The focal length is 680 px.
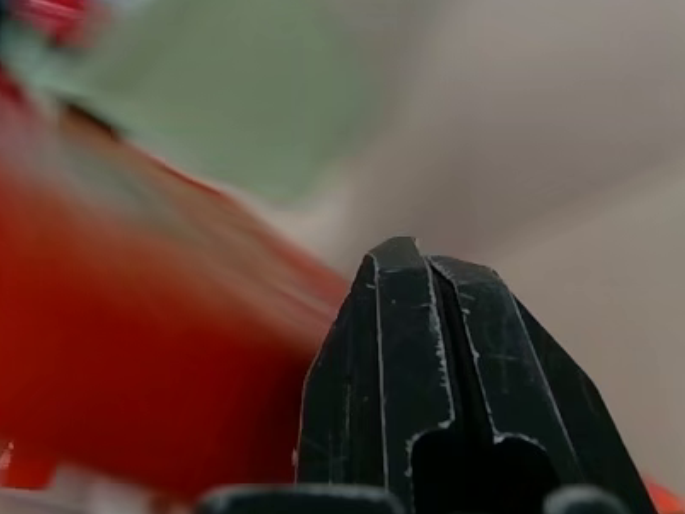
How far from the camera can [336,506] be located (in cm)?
4.9

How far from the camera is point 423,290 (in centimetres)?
7.5

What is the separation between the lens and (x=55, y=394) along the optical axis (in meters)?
0.092

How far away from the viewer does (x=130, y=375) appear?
96 millimetres

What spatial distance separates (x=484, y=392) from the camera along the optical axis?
0.210 feet

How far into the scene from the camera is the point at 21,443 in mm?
89

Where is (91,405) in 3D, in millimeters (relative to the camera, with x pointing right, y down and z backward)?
(-34, 20, -93)

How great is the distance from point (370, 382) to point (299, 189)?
0.310m

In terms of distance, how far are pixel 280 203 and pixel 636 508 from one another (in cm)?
32.5

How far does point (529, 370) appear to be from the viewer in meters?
0.066

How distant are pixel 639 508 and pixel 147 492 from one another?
65 millimetres

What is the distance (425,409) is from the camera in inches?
2.44

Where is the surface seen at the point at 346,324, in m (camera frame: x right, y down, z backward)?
(0.001, 0.007, -0.075)

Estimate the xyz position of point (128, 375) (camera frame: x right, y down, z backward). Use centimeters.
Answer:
(-3.0, 1.6, -9.6)

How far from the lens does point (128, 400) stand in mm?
94
